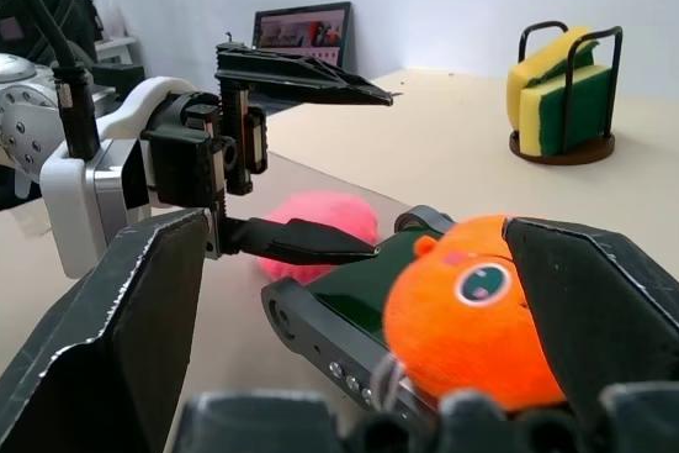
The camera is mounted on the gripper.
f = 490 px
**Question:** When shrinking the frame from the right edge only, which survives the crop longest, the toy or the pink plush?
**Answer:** The pink plush.

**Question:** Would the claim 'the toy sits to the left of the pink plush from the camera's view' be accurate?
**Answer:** No.

